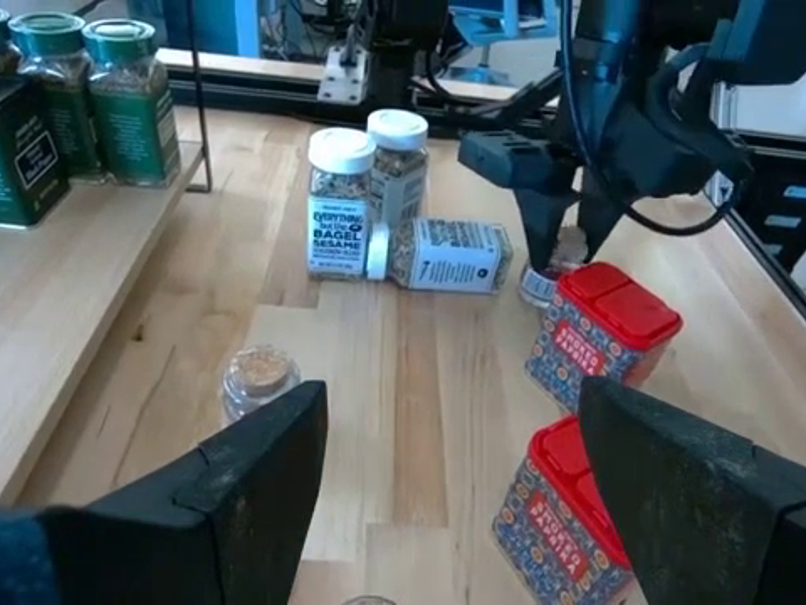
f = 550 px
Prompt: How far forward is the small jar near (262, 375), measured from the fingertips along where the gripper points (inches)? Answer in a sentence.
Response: The small jar near (262, 375) lies ahead of the gripper tips, along the gripper axis, by 5.9 in.

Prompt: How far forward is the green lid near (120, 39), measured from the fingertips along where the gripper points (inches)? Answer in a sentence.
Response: The green lid near (120, 39) lies ahead of the gripper tips, along the gripper axis, by 11.3 in.

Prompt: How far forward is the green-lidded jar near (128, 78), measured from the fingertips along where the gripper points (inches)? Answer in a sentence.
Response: The green-lidded jar near (128, 78) lies ahead of the gripper tips, along the gripper axis, by 11.6 in.

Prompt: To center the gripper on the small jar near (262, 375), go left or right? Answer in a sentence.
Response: To center on the small jar near (262, 375), the arm must translate left.

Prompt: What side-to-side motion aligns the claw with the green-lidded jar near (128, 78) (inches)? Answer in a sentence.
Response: The left-right offset of the green-lidded jar near (128, 78) with respect to the end effector is 7.5 in to the left.

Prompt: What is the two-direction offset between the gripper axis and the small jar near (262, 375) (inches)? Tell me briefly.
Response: It's 3.1 in to the left and 2.8 in down.

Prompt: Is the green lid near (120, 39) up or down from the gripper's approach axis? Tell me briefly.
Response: Shift up.

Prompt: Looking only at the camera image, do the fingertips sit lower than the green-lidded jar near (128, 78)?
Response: Yes.

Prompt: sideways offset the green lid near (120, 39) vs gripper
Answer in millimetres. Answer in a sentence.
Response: Taken left-right from the claw, the green lid near (120, 39) is located 189 mm to the left.

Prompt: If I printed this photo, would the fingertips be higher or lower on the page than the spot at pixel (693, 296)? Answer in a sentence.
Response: The fingertips are lower in the photo.

